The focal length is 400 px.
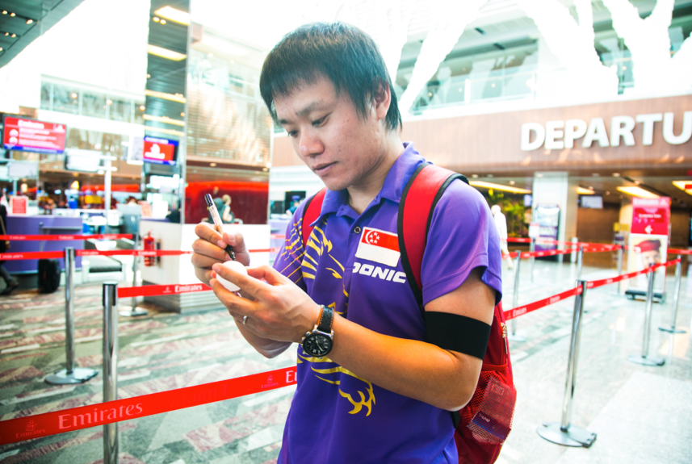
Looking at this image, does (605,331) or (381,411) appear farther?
(605,331)

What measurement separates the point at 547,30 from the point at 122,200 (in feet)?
61.2

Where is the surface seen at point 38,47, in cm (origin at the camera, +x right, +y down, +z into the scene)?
(-626, -376, 812)

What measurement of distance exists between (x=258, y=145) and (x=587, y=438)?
5.52m

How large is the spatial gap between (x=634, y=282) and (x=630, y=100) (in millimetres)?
6043

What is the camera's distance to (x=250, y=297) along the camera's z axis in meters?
0.71

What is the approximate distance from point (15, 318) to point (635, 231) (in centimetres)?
994

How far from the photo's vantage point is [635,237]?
297 inches

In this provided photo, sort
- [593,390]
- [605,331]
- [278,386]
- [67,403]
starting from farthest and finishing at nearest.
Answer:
[605,331] > [593,390] > [67,403] > [278,386]

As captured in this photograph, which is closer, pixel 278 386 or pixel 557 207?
pixel 278 386

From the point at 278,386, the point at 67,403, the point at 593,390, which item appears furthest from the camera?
the point at 593,390

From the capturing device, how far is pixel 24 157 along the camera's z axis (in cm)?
1572

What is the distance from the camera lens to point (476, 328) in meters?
0.64

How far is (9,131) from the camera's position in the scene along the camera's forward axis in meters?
11.0

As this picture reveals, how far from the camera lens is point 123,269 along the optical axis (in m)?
8.52

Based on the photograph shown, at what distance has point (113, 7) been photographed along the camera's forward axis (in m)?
13.4

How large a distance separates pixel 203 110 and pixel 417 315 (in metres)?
5.83

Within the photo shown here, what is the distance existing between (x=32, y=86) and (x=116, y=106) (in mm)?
9677

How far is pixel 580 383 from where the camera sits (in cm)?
363

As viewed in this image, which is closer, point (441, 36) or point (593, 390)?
point (593, 390)

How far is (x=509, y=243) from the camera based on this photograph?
2077cm

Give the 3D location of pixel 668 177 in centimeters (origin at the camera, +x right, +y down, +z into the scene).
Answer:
(995, -170, 1234)

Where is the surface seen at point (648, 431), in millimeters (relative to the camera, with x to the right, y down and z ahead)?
(2138, 1408, 2820)
